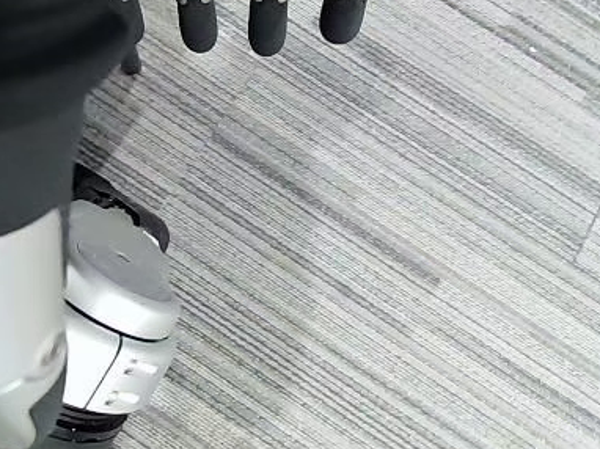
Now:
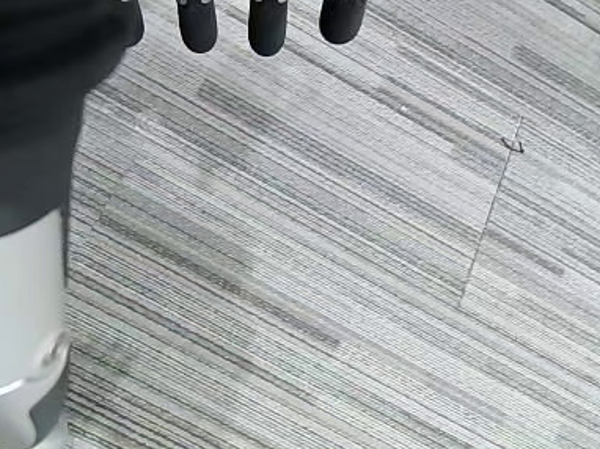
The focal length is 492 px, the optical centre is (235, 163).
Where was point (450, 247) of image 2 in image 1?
[570, 199]
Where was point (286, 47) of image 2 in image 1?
out of view
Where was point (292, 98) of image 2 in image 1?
[410, 31]
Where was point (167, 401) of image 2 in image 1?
[265, 311]
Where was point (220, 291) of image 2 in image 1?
[322, 216]
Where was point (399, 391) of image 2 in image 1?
[500, 337]
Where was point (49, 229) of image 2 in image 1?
on the gripper
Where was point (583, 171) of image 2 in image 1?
out of view
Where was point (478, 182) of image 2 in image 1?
out of view
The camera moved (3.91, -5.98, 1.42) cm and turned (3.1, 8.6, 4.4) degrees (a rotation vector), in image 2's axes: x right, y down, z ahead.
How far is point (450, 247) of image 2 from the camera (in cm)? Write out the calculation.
Same point in image 1: (570, 199)
Lens distortion: small
With the camera's turn undone = (570, 199) rotated by (-3.1, -8.6, -4.4) degrees = (475, 201)
Parallax in y = 201 - 247 = -46 px
Pixels from centre = 201 - 163 = 38 px
Depth = (focal length * move down - pixels from centre * move ahead) / parallax = (492 * (-5.98) - 38 * 1.42) / (-46) = (-2942.16 - 53.96) / (-46) = -2996.12 / (-46) = 65.1 cm
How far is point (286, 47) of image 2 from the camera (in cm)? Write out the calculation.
Same point in image 1: out of view, so can't triangulate
Depth by eye ~ 67.9 cm
